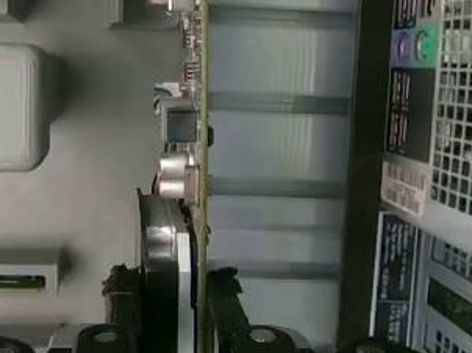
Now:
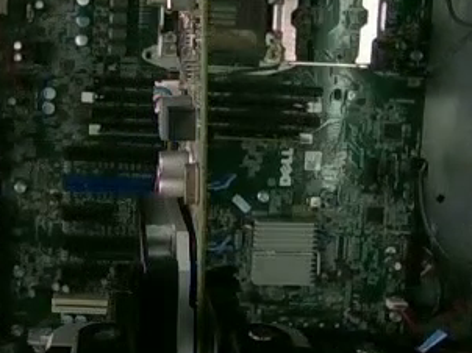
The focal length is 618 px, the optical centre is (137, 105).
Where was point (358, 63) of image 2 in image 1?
out of view
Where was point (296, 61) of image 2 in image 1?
out of view
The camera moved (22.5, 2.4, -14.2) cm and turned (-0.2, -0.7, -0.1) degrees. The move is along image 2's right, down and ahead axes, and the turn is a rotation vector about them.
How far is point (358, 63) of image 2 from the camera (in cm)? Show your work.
In image 1: out of view, so can't triangulate
Estimated depth ~ 36.8 cm
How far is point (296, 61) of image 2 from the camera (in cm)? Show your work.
In image 1: out of view, so can't triangulate
Estimated depth ~ 39.8 cm
